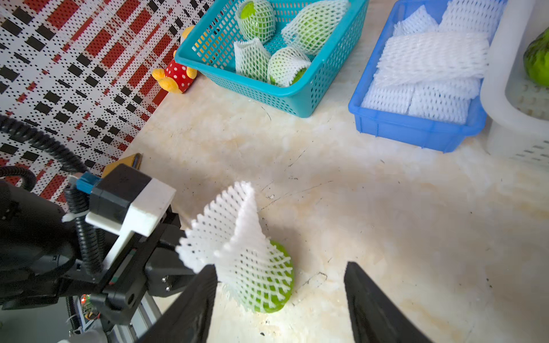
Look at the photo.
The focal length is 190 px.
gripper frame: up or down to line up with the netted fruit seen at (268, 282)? down
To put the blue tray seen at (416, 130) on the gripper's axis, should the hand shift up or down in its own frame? up
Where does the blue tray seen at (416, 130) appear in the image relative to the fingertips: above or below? above
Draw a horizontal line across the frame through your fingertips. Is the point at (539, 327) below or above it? below
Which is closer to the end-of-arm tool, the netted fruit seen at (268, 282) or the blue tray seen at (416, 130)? the netted fruit
